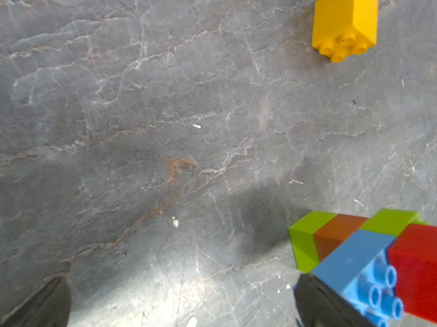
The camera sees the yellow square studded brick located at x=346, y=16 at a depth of 19 centimeters.
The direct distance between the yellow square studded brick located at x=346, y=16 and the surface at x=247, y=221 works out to 15 centimeters.
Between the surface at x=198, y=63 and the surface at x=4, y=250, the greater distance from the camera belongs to the surface at x=198, y=63.
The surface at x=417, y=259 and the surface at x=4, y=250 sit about 18 centimeters from each other.
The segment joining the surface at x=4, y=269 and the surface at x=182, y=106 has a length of 11 centimeters.
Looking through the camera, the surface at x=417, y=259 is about 13 centimeters away.
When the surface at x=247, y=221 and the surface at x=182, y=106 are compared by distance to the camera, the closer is the surface at x=182, y=106.
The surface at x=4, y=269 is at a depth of 9 centimeters.
